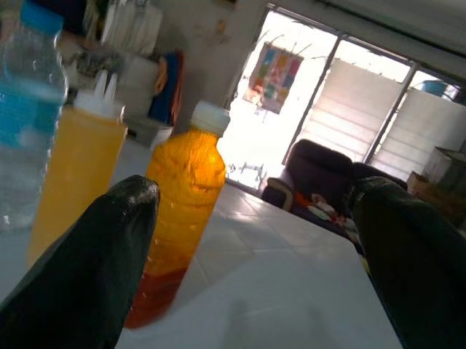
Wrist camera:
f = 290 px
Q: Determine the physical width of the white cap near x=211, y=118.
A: 2.0 cm.
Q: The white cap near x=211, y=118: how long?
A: 2.8 cm.
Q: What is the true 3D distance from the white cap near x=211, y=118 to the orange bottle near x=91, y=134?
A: 8.9 cm.
